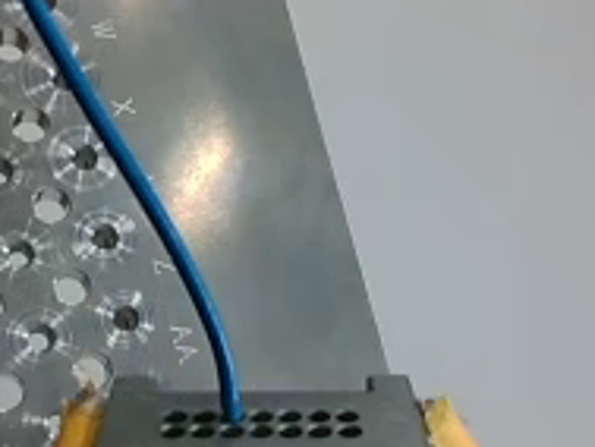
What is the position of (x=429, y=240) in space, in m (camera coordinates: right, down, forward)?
(0.036, 0.005, 0.263)

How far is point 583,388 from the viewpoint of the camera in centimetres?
26.8

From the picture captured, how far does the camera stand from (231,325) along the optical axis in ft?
0.742

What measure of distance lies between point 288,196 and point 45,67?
6.6 centimetres

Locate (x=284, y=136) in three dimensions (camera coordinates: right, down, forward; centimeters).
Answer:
(-0.3, -2.2, 24.4)

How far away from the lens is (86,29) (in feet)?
0.767

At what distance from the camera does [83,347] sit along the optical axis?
0.700 feet

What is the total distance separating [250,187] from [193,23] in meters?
0.044

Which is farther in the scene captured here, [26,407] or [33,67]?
[33,67]

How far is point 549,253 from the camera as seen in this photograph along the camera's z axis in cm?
27.6

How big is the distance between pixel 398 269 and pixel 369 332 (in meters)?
0.026

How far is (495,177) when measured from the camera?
0.276m

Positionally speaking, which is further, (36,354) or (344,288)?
(344,288)

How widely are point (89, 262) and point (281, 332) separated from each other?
0.161 feet

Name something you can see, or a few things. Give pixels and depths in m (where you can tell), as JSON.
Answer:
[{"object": "blue cable", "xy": [130, 165]}, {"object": "black connector", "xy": [262, 442], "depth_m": 0.117}]

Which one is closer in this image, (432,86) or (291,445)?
(291,445)

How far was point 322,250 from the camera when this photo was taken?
9.41 inches

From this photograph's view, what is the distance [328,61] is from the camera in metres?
0.268
